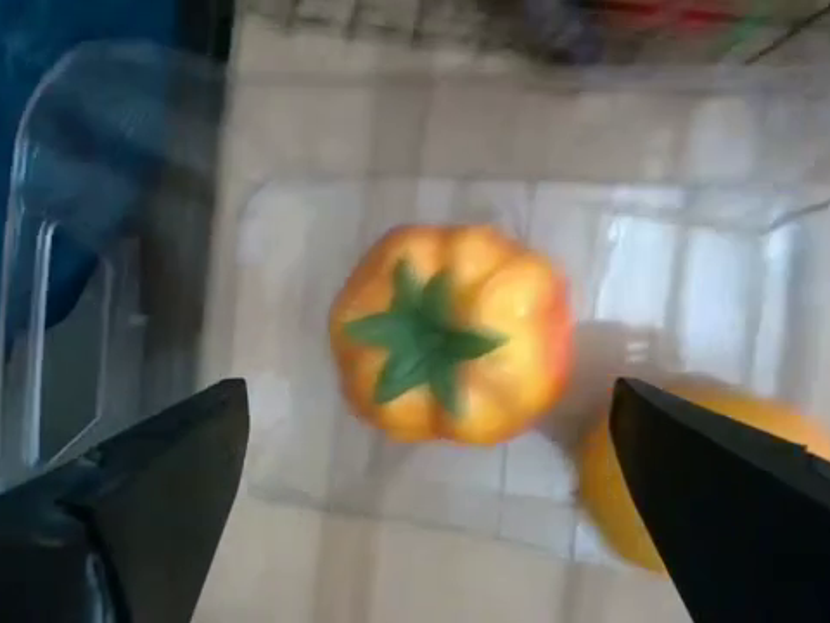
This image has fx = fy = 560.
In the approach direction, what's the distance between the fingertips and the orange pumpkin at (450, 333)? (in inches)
2.6 in.

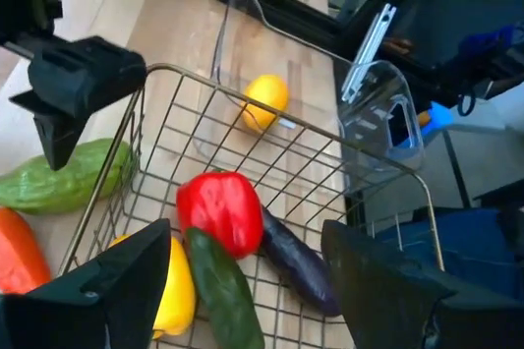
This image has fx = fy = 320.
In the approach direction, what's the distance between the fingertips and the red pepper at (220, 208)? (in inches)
5.8 in.

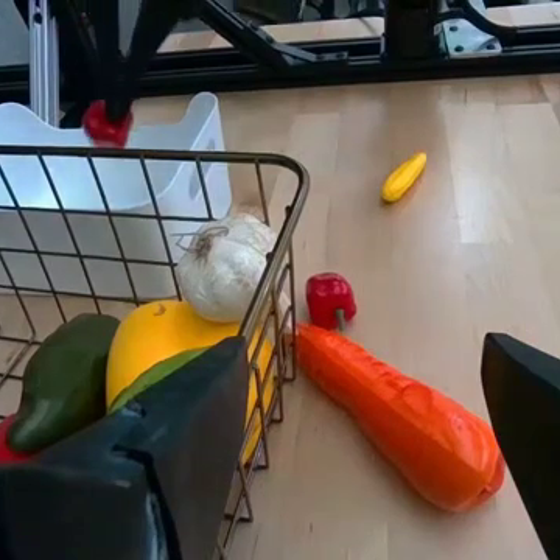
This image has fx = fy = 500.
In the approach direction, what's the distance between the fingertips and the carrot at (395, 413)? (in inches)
3.9 in.

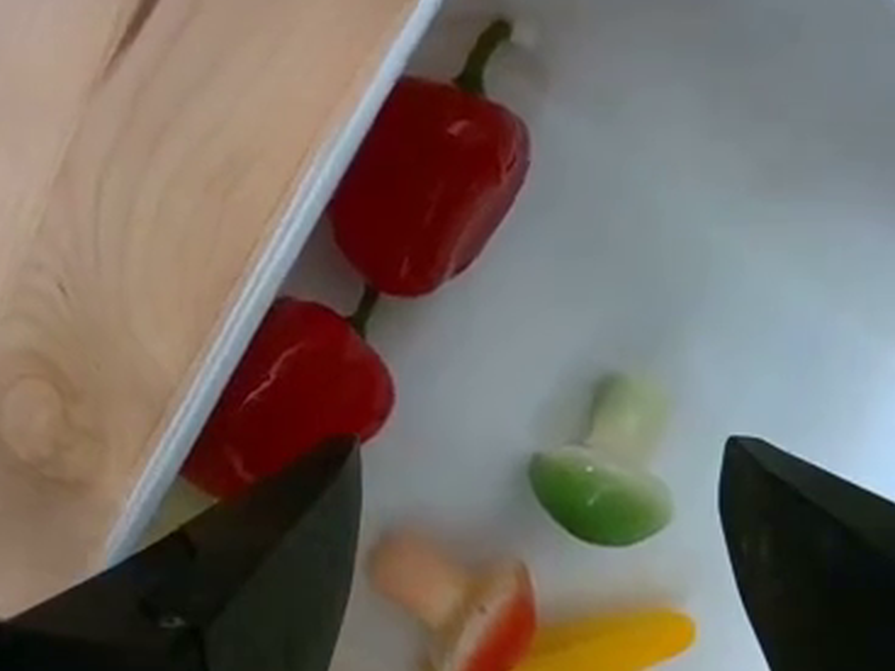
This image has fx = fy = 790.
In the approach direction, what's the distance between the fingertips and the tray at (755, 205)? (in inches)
2.9 in.

